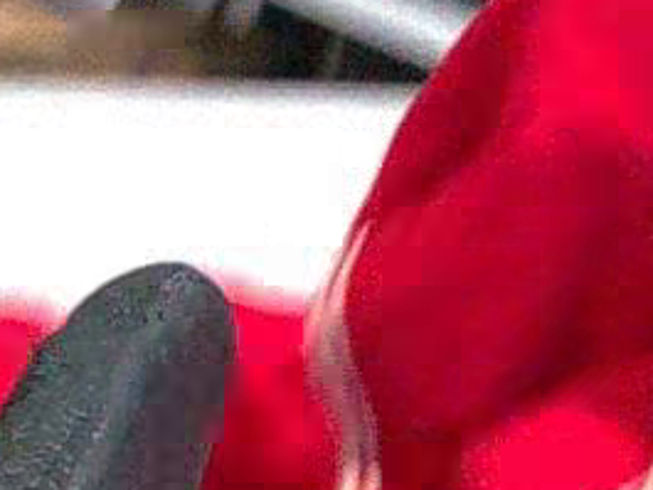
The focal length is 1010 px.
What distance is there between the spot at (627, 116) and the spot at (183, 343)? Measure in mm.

196 mm.

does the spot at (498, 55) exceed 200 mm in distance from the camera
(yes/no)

Yes.

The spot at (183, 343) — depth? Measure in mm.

90 mm.

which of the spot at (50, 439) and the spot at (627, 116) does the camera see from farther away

The spot at (627, 116).

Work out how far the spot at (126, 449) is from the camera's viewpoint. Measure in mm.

72 mm.

